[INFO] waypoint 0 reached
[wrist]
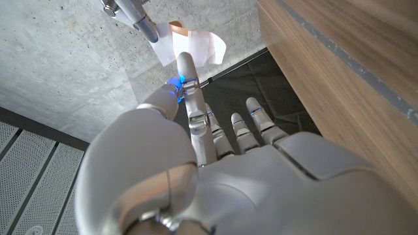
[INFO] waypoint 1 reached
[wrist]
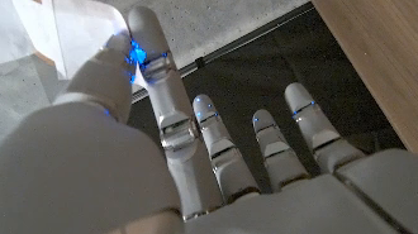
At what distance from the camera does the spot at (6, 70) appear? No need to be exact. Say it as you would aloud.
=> Eighty centimetres.
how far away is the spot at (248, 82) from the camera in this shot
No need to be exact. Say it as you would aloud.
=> Seventy-two centimetres.
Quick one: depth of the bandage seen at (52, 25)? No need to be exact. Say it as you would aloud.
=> Thirteen centimetres.
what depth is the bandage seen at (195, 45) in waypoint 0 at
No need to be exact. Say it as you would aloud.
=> Nineteen centimetres.
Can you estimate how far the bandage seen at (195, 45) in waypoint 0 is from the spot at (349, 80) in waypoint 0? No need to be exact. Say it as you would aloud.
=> Twenty-seven centimetres.
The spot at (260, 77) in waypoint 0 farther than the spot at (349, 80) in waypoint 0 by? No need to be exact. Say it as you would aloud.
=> Forty-four centimetres.
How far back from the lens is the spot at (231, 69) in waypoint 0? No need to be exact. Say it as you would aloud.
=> Eighty-one centimetres.
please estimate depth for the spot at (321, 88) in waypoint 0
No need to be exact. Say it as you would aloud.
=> Thirty-five centimetres.
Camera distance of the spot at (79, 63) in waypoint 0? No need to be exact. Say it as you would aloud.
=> Seventy-three centimetres.
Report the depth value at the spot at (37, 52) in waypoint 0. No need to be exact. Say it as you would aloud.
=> Sixty-seven centimetres.
